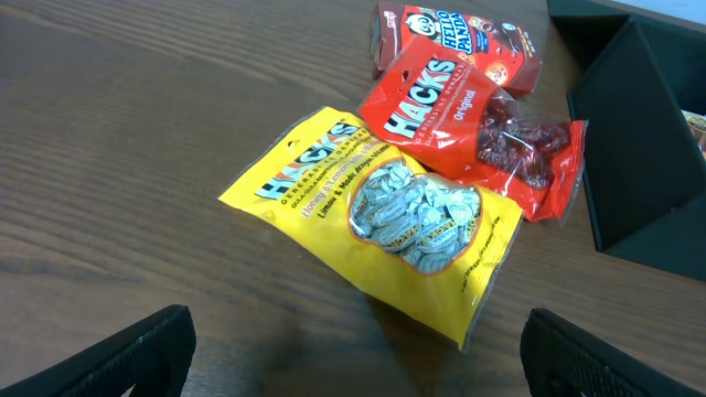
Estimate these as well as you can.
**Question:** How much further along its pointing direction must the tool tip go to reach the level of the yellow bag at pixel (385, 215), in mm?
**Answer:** 97 mm from the fingertips.

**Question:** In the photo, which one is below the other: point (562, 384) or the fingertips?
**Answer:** Point (562, 384) appears below the fingertips in the photo.

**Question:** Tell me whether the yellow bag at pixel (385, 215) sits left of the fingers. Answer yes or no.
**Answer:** no

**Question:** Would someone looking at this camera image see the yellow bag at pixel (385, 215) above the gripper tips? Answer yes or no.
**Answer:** Yes.

